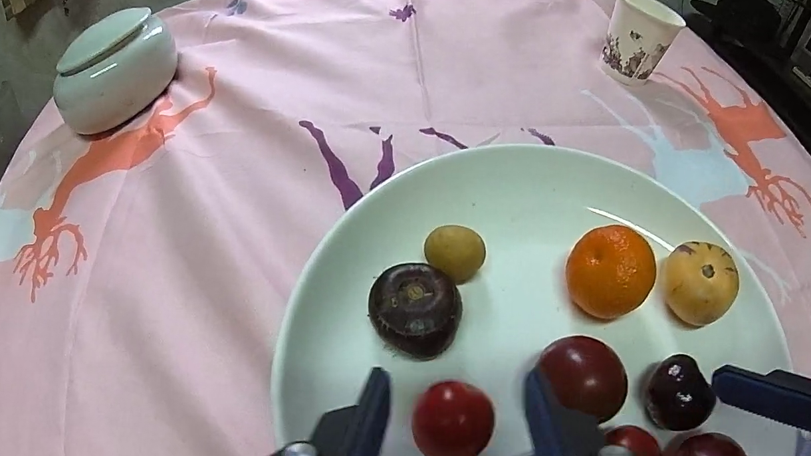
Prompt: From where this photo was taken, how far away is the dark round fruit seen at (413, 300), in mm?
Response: 172

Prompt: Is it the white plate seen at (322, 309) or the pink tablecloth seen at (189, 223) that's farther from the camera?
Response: pink tablecloth

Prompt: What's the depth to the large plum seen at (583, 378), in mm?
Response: 147

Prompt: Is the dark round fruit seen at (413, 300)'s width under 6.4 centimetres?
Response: yes

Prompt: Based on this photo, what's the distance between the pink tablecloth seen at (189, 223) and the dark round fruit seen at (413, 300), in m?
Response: 0.154

